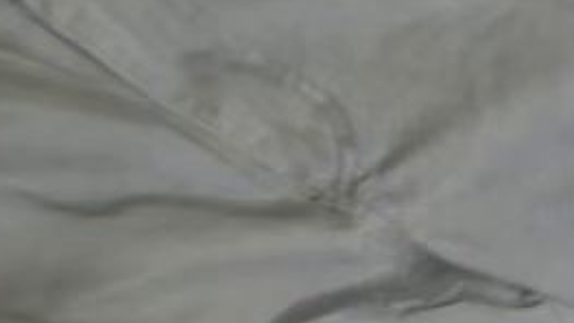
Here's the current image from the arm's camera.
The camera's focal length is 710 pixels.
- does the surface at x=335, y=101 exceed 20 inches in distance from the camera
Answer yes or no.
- no
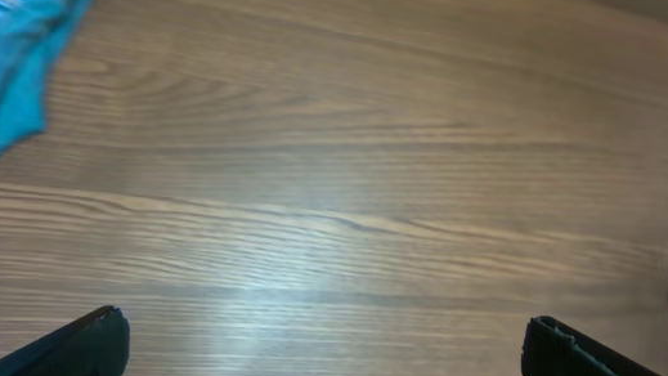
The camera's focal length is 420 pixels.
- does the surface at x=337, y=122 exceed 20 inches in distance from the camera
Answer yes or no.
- no
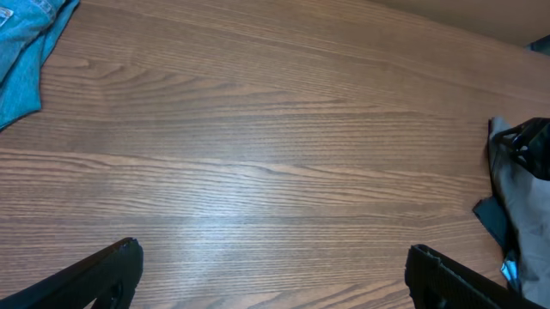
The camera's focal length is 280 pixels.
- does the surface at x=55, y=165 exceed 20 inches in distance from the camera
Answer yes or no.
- no
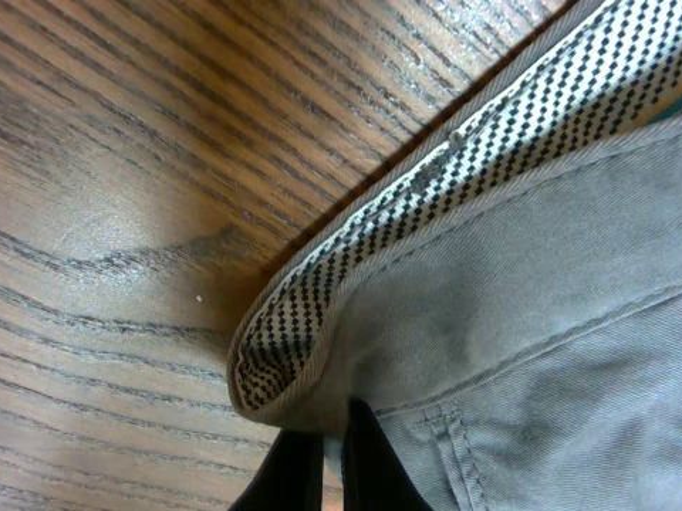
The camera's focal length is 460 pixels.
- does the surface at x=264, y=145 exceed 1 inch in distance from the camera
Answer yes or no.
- yes
